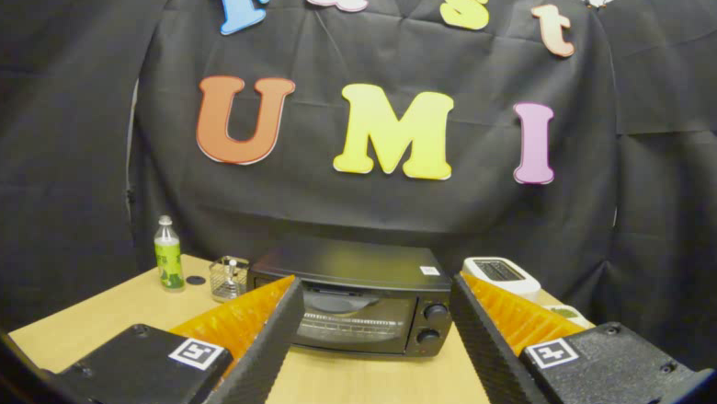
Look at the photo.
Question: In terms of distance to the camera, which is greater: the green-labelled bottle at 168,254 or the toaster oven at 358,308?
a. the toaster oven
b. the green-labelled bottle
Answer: b

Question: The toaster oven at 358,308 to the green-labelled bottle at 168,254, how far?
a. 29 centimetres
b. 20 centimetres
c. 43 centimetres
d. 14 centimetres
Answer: c

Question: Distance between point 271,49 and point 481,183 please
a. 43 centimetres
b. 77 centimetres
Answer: b

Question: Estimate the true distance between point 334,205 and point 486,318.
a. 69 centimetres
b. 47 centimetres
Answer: a

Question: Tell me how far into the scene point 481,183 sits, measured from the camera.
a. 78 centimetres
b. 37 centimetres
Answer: a

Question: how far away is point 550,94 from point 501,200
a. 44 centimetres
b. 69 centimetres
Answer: a

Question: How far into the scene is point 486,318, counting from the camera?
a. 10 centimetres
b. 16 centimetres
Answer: a

